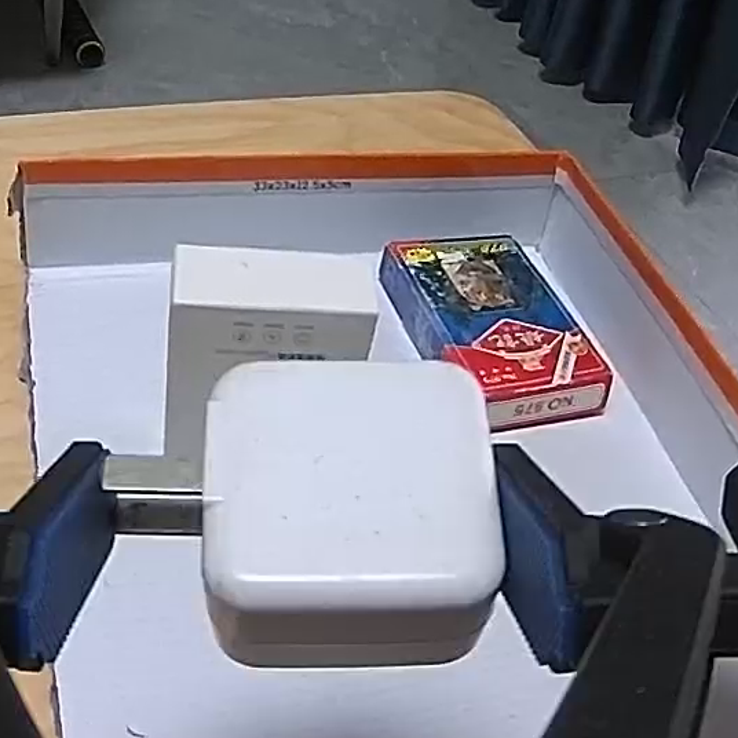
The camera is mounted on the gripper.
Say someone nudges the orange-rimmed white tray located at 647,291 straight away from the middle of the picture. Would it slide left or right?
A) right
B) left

A

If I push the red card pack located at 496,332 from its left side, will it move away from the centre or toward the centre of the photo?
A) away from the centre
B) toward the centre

A

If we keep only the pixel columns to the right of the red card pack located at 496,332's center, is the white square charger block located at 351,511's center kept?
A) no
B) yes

A

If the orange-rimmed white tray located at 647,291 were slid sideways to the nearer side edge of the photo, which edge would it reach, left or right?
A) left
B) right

B

